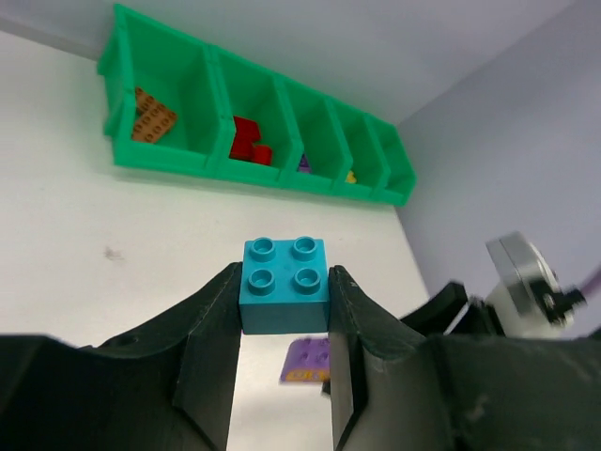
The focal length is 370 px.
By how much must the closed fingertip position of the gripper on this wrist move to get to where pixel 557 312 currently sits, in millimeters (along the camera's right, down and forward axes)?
(156, 30, 61)

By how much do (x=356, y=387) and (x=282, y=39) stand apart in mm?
583

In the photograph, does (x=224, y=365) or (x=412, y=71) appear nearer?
(x=224, y=365)

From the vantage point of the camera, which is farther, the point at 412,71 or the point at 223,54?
the point at 412,71

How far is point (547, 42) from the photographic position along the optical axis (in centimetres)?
67.4

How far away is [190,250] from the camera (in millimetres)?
431

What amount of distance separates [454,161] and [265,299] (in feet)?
2.540

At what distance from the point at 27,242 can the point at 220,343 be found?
0.310 meters

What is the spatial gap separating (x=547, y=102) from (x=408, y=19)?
315mm

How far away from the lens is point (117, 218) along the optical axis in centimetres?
38.8

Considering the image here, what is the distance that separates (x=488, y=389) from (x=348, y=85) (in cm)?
73.3

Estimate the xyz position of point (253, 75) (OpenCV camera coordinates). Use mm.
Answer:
(-66, -234, 551)

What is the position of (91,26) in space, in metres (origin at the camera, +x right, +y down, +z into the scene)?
(-0.252, -0.251, 0.444)

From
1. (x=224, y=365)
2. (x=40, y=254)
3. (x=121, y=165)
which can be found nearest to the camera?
(x=224, y=365)

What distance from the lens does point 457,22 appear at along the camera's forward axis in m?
0.623

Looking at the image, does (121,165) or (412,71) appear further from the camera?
(412,71)

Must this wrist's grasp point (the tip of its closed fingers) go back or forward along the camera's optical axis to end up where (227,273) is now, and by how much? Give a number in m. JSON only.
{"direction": "back", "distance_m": 0.019}

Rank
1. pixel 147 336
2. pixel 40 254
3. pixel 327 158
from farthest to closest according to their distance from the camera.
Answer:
pixel 327 158, pixel 40 254, pixel 147 336

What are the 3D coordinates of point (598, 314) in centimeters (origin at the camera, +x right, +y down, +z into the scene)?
(51.5, 14.2, 61.8)

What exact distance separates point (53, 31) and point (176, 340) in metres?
0.518

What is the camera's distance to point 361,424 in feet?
0.228

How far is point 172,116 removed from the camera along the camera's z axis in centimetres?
47.7

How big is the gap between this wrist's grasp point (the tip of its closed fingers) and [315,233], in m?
0.454

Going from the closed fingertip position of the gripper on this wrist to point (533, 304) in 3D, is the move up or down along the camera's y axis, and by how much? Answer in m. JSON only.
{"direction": "down", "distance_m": 0.026}

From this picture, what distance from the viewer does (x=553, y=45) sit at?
66.8 centimetres

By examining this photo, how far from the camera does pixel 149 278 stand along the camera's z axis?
0.384 metres

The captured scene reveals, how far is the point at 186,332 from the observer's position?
0.081 m
